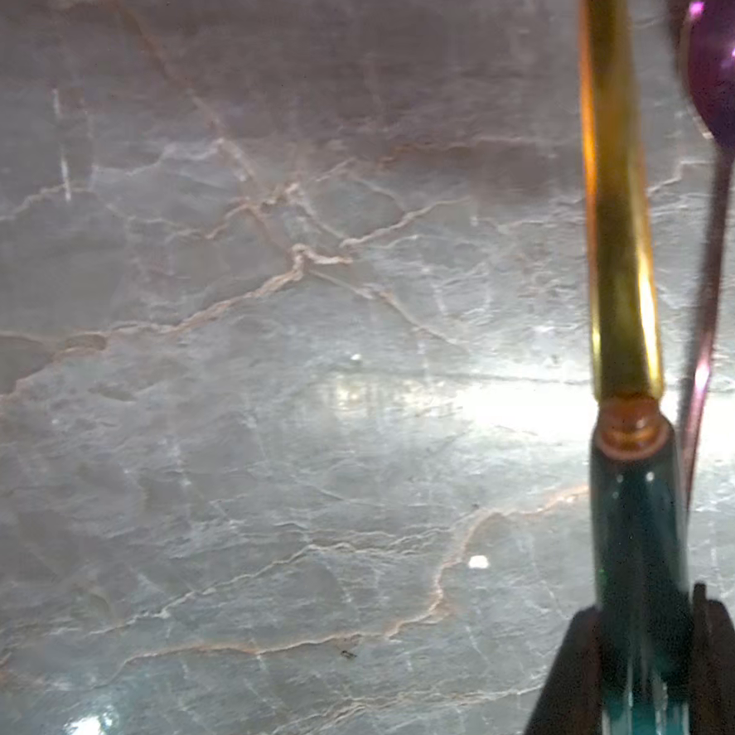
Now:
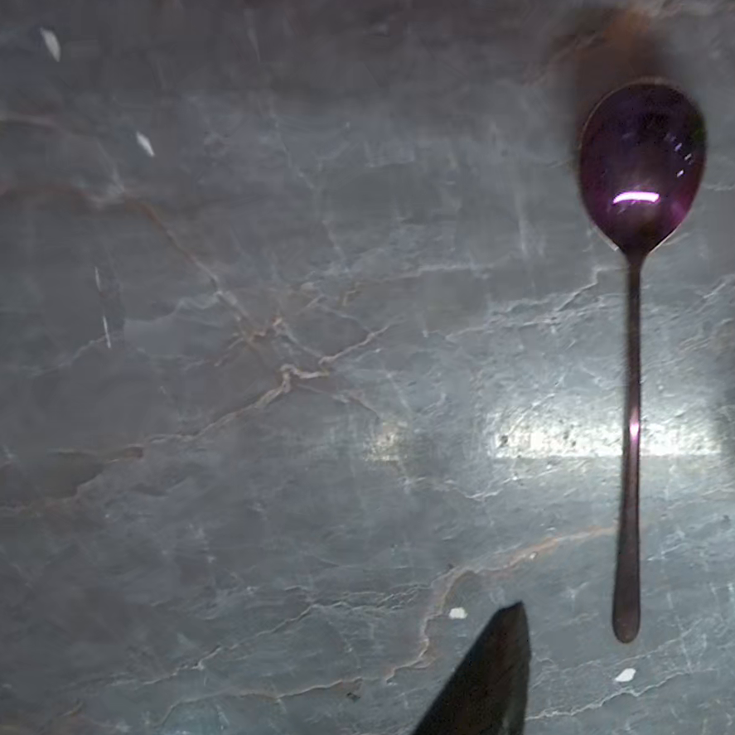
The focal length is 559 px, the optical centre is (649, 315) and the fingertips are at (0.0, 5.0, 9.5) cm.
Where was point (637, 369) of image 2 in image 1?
[715, 286]
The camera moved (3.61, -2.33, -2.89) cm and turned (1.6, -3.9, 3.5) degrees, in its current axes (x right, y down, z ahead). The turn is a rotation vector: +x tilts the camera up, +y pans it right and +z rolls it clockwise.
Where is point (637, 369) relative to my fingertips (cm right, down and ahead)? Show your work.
Match in image 1: (715, 286)
Lens distortion: small
With the camera's turn undone = (715, 286) rotated by (-1.6, 3.9, -3.5) degrees = (752, 296)
Disparity in x = 752 − 637 = 115 px
Pixels from centre = 752 − 649 = 103 px
Depth = (focal length × move right − pixels from centre × move ahead) ÷ disparity = (559 × 3.61 − 103 × (-2.89)) ÷ 115 = (2017.99 − (-297.67)) ÷ 115 = 2315.66 ÷ 115 = 20.1 cm
Right of the camera ≈ -0.4 cm
Down from the camera ≈ 1.8 cm
From the fingertips = (right, down, depth) − fingertips = (-0.4, 1.8, 20.1) − (0.0, 5.0, 9.5) = (-0.4, -3.2, 10.6) cm
Between the fingers? no
